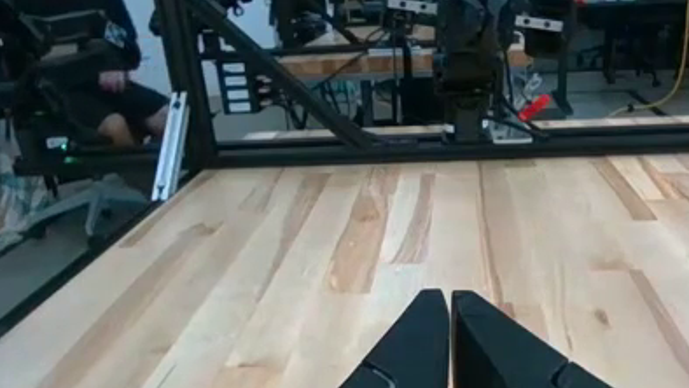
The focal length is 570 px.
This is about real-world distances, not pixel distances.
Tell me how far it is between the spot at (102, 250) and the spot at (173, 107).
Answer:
24.0 cm.
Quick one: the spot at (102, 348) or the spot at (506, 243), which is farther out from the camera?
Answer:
The spot at (506, 243).
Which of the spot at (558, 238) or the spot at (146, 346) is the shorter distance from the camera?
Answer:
The spot at (146, 346).
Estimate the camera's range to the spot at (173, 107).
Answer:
76.4 cm.
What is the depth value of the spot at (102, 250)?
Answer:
59.0 cm.
